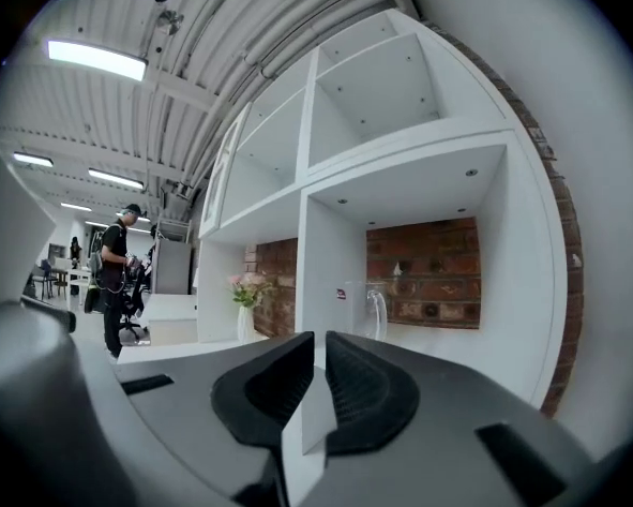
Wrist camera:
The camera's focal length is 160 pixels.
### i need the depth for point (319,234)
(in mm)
256 mm

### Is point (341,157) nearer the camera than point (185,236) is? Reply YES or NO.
YES

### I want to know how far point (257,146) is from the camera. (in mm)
530 mm

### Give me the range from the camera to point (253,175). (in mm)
618 mm

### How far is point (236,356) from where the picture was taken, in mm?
65 mm

